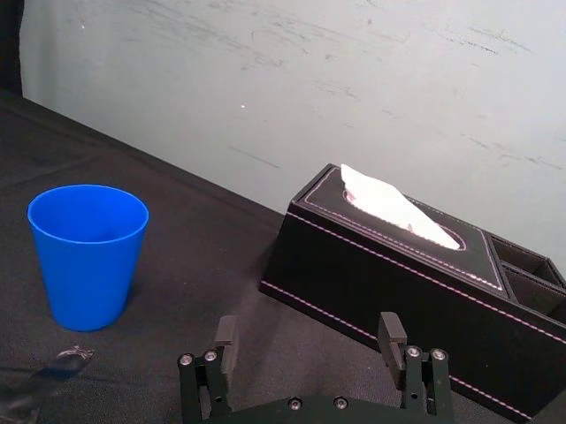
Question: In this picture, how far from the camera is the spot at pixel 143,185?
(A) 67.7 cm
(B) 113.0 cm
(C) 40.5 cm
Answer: C

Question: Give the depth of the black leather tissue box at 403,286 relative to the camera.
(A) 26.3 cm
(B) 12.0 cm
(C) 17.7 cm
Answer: A

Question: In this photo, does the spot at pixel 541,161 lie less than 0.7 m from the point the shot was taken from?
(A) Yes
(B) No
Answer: A

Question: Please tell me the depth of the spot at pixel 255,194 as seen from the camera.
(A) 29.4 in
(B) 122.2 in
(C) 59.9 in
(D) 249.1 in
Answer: A

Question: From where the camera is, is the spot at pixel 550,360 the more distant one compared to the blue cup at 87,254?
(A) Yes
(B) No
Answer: A

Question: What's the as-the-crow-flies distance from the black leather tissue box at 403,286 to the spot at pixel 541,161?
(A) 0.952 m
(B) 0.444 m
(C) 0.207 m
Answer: B

